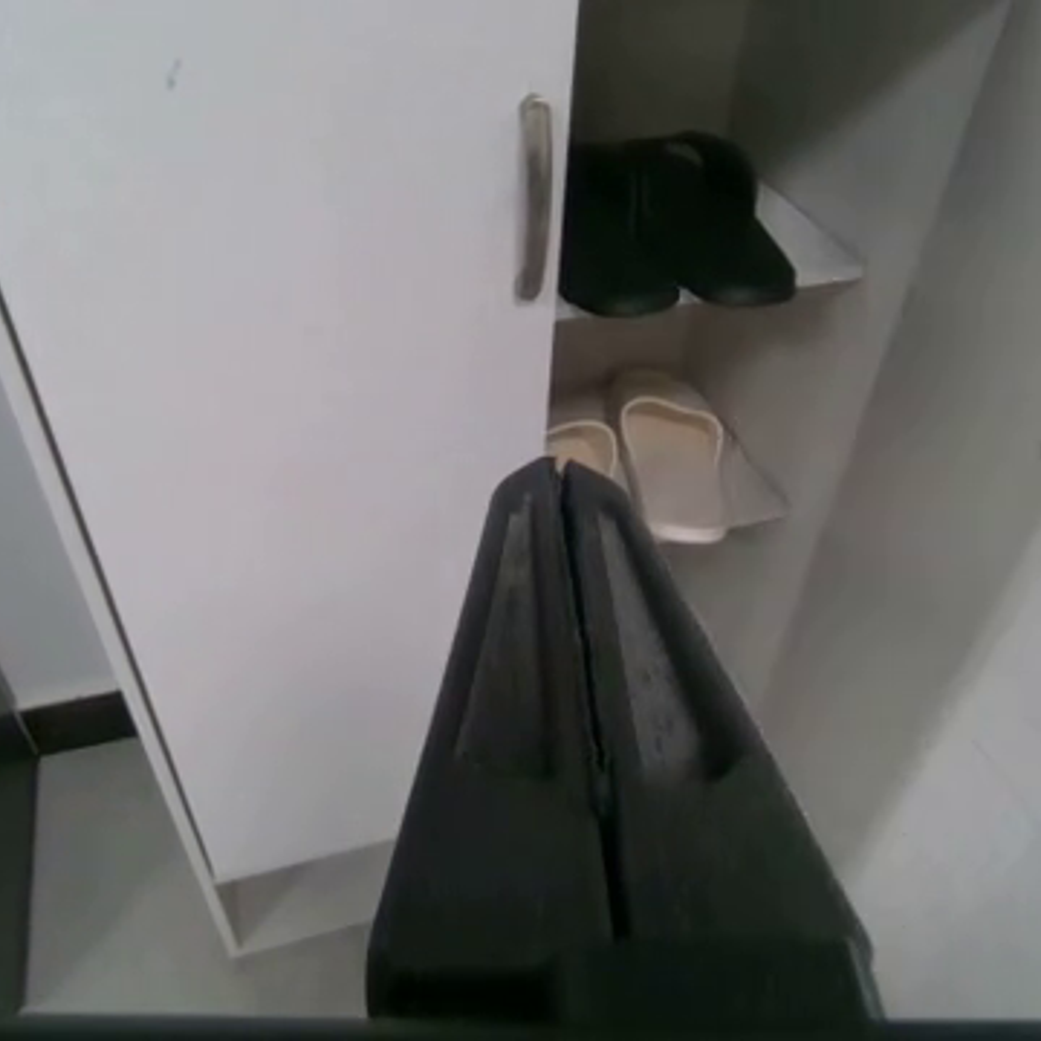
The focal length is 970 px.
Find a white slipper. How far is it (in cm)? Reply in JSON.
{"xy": [669, 429], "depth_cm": 78.0}
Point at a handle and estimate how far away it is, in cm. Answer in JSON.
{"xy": [533, 111], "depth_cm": 38.4}
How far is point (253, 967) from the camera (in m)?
0.846
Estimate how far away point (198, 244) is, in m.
0.387
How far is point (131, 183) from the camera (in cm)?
36.3
